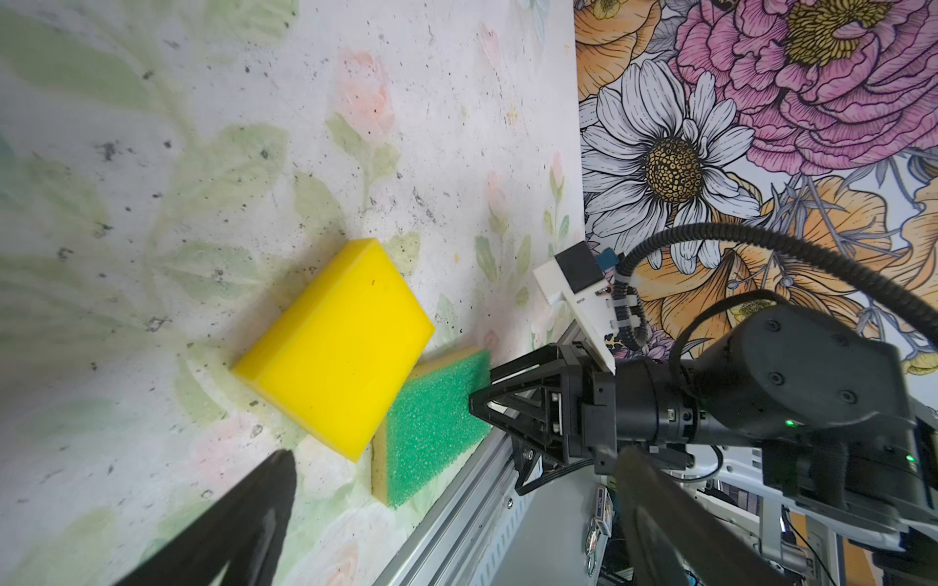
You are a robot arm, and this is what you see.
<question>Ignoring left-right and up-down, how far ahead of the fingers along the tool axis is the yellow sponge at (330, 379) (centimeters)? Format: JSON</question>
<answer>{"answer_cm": 5.6}</answer>
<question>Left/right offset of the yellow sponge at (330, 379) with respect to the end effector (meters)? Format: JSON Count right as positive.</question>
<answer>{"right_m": -0.060}</answer>
